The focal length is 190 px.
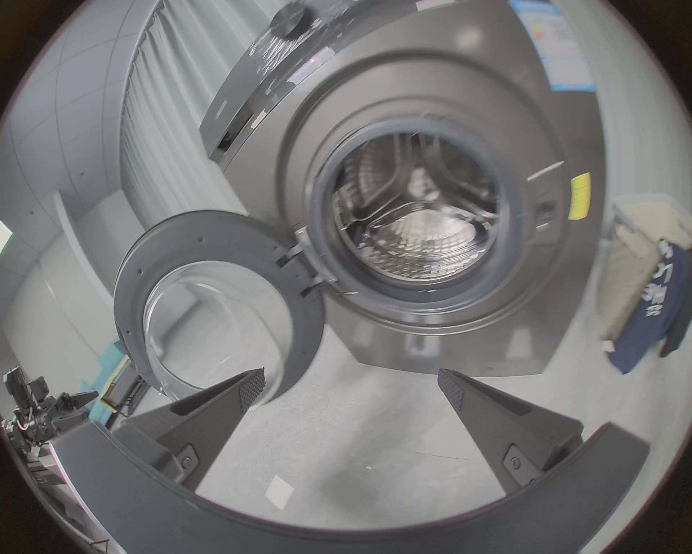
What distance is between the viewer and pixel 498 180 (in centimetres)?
16.6

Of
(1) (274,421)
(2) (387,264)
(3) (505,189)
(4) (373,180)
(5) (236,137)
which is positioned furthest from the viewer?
(1) (274,421)

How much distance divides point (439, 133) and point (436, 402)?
1.976 ft

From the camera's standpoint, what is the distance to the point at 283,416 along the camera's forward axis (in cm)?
61.9

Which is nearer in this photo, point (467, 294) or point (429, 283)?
point (467, 294)

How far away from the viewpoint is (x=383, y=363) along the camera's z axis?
0.569 m

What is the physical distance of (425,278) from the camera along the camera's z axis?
39.5cm

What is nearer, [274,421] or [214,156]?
[214,156]

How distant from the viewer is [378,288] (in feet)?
1.291

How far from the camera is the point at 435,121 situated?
157 millimetres

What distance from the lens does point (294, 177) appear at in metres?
0.278

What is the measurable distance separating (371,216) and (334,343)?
1.876 ft

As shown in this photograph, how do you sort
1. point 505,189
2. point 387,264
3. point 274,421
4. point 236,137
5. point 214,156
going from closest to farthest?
1. point 505,189
2. point 236,137
3. point 214,156
4. point 387,264
5. point 274,421

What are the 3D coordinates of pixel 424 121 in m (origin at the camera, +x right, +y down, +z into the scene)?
(0.086, -0.171, 0.161)

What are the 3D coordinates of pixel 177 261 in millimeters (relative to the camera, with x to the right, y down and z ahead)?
(-282, -26, 247)

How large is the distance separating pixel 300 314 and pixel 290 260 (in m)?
0.111

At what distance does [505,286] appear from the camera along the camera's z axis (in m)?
0.240

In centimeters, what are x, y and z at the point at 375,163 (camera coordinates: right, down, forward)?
(8.1, -31.8, 47.4)

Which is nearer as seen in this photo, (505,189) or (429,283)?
(505,189)

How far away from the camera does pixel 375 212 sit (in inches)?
22.62

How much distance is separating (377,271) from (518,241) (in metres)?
0.282

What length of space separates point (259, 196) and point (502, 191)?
38.8 cm

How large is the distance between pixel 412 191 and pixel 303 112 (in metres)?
0.377
